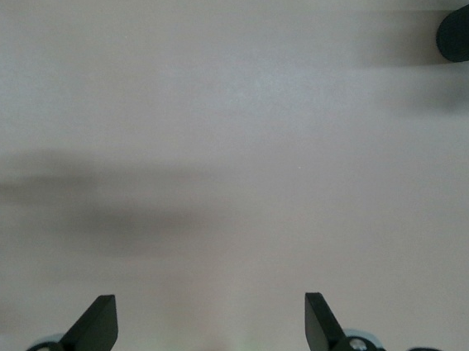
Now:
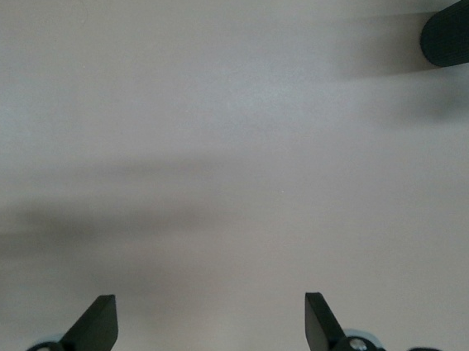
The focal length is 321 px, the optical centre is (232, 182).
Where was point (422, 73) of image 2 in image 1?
[435, 67]
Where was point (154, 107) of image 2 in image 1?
[187, 80]
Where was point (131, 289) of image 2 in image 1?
[151, 251]
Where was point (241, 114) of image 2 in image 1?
[266, 92]
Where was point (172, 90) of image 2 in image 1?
[205, 65]
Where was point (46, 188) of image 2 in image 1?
[80, 149]
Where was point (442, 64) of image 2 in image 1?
[455, 59]
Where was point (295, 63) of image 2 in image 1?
[320, 48]
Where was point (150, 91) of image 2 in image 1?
[184, 65]
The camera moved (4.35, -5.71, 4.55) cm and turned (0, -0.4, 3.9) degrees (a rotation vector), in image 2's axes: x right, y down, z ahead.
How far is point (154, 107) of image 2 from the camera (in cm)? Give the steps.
Same point in image 1: (187, 80)
Lens distortion: small
With the camera's turn undone = (187, 80) rotated by (0, 0.4, -3.9) degrees = (182, 83)
Parallax in x = 182 − 154 = 28 px
Pixels from centre = 182 − 232 = -50 px
Depth = (focal length × move right − pixels from centre × move ahead) / parallax = (321 × 4.35 − (-50) × 4.55) / 28 = (1396.35 − (-227.5)) / 28 = 1623.85 / 28 = 58.0 cm
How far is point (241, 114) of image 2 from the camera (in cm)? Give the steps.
Same point in image 1: (266, 92)
Lens distortion: small
With the camera's turn undone = (266, 92) rotated by (0, 0.4, -3.9) degrees = (262, 90)
Parallax in y = 90 − 114 = -24 px
Pixels from centre = 90 − 182 = -92 px
Depth = (focal length × move down − pixels from centre × move ahead) / parallax = (321 × (-5.71) − (-92) × 4.55) / (-24) = (-1832.91 − (-418.6)) / (-24) = -1414.31 / (-24) = 58.9 cm
